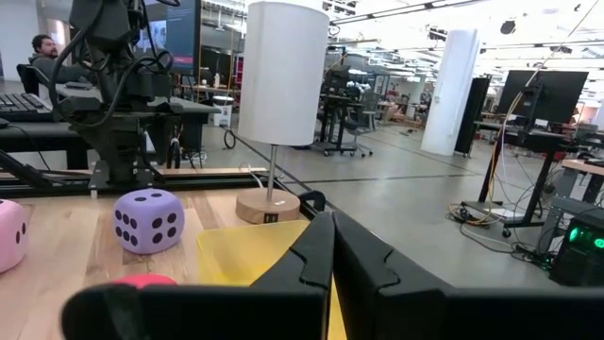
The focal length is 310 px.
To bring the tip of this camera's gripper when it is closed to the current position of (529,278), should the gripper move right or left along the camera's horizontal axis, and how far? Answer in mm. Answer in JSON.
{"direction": "right", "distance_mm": 1633}

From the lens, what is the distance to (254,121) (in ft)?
1.872

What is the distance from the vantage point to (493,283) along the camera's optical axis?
6.849 ft

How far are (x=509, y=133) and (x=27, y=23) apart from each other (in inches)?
245.44

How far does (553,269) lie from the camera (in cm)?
225.8

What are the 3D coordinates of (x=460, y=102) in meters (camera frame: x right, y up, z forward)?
(2.577, 1.121, 5.045)

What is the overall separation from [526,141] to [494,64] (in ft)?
11.386

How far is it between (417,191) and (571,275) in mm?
1805

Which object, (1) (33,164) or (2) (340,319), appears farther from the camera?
(1) (33,164)

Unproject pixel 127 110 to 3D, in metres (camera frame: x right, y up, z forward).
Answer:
(-0.269, 0.092, 0.470)

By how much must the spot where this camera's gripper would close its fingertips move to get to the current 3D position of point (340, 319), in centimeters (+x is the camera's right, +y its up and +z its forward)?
(3.7, -17.4, 28.9)

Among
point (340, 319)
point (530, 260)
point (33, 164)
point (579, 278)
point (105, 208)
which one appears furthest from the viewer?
point (530, 260)

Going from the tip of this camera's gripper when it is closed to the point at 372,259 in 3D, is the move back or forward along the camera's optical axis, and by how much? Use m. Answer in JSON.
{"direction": "back", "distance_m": 0.039}

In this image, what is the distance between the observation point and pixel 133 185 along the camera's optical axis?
686 millimetres

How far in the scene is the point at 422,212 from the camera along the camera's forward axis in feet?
10.453

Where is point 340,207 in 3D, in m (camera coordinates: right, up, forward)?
(0.360, -0.358, 3.024)

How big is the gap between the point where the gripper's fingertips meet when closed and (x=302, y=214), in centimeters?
59.7

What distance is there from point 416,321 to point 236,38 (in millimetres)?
5793

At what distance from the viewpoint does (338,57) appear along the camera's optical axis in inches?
229.90

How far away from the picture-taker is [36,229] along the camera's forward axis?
0.504 meters

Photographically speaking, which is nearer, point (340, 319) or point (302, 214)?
point (340, 319)

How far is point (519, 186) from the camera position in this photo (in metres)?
3.933

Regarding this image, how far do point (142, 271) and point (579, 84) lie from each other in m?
3.270

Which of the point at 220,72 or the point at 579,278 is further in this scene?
the point at 220,72

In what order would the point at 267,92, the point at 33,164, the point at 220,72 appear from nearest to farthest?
the point at 267,92 < the point at 33,164 < the point at 220,72

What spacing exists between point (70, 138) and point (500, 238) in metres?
3.210

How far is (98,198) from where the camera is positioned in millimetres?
643
